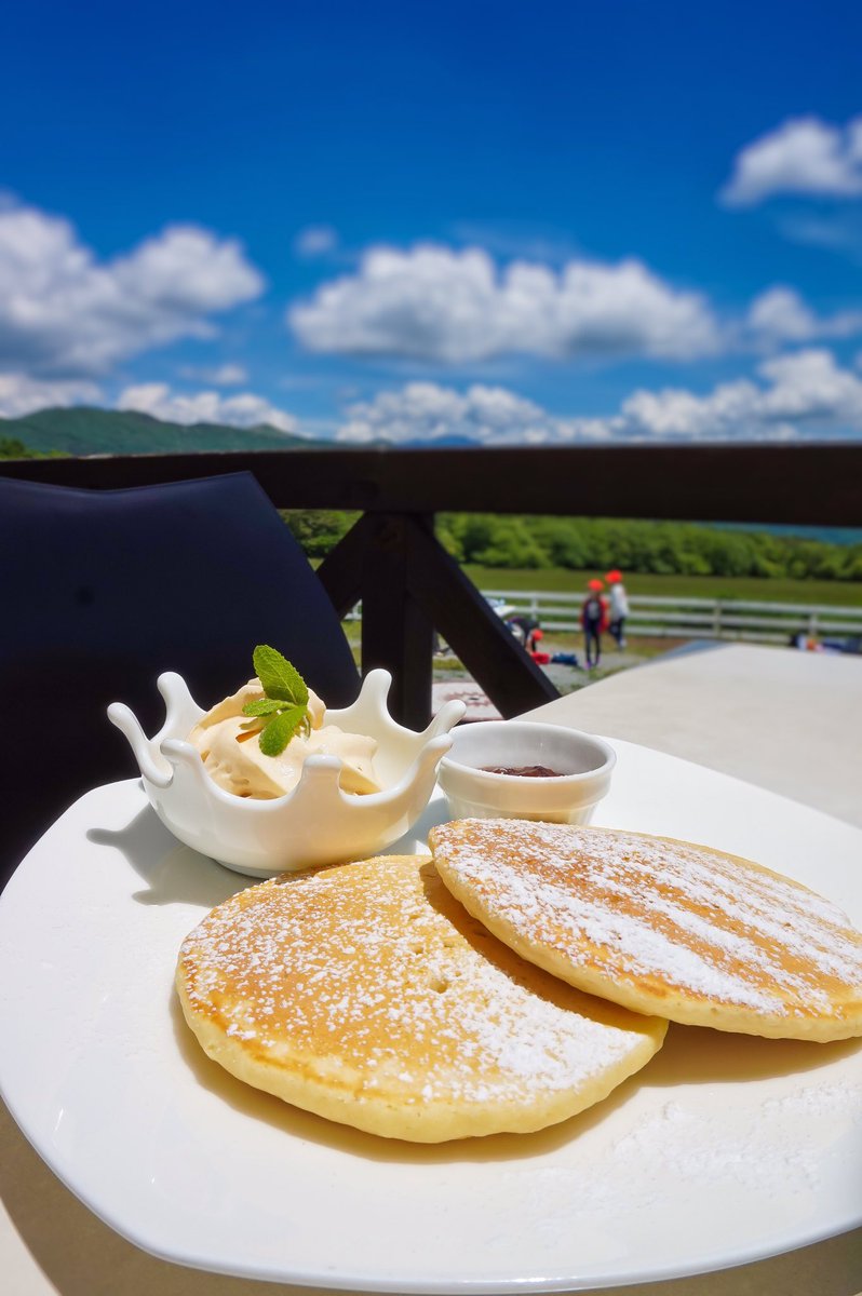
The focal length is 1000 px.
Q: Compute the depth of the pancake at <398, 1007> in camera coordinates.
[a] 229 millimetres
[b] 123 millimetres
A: [a] 229 millimetres
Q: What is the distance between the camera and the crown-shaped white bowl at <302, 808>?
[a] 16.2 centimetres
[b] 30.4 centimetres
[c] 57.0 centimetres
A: [b] 30.4 centimetres
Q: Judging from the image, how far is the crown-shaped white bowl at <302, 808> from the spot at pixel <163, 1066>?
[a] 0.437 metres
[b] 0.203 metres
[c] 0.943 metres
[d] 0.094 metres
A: [d] 0.094 metres
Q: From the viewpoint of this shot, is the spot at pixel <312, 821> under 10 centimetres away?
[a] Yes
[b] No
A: [b] No
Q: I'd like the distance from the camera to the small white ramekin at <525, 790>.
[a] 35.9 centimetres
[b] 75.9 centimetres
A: [a] 35.9 centimetres
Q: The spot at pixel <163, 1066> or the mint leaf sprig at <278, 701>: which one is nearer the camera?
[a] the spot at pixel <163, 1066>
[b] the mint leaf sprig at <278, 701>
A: [a] the spot at pixel <163, 1066>
